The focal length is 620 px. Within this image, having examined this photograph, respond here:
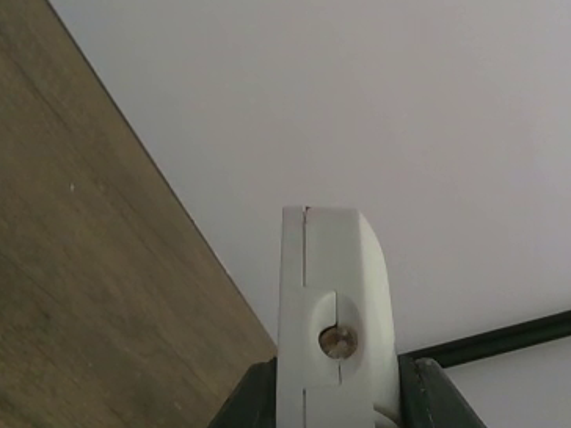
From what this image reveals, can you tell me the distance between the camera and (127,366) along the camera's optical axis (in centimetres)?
46.0

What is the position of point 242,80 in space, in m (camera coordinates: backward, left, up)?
(-0.604, 0.042, 0.131)

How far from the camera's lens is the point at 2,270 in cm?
35.4

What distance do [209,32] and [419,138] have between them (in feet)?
0.848

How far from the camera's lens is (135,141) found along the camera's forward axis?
59.0cm

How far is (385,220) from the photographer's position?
761 millimetres

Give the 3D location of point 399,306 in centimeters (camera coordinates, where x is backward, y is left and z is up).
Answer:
(-89.1, -16.6, -13.3)

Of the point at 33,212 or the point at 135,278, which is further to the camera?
the point at 135,278

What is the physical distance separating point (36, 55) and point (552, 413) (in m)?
0.811

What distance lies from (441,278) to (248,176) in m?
0.333

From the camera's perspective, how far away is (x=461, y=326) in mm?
943

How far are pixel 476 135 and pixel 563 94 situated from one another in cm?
10.4

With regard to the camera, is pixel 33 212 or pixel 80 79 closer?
pixel 33 212

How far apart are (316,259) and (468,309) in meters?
0.873

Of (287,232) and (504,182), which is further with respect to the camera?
(504,182)

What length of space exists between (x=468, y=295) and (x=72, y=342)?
2.069ft

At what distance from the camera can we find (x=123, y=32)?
1.837 ft

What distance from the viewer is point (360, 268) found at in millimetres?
93

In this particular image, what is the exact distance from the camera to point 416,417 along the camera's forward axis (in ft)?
0.249

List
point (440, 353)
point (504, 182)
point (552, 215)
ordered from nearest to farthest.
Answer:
point (504, 182) < point (552, 215) < point (440, 353)

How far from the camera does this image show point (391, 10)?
1.833 ft

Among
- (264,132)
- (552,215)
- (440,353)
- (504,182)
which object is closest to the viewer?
(264,132)

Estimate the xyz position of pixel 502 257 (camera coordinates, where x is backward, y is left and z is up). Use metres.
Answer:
(-0.834, -0.301, -0.061)
